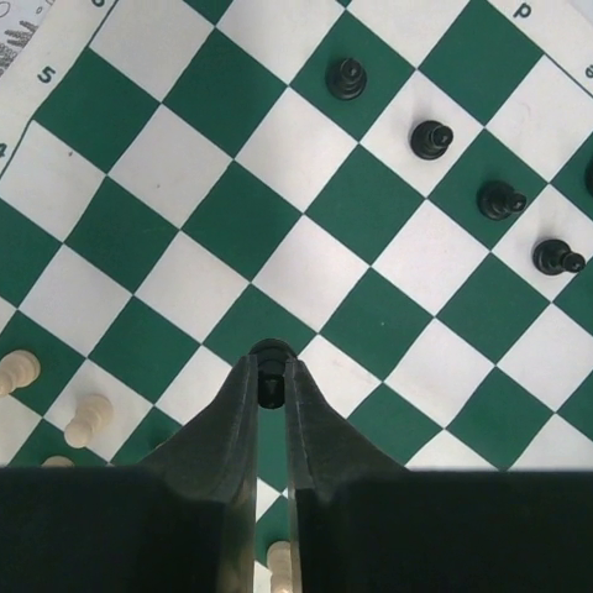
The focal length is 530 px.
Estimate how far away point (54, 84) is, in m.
0.214
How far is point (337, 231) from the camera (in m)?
0.228
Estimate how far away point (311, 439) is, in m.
0.088
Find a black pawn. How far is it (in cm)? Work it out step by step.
Position in the image: (555, 258)
Edges: (533, 256), (582, 256)
Size in pixels = 582 − 533 = 49 px
Physical size ≈ 2.1 cm
Distance = focal length × physical size ÷ size in pixels = 530 × 2.1 ÷ 49 = 22.7 cm
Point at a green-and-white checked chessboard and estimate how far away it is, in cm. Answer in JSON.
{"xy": [183, 210], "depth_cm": 22.5}
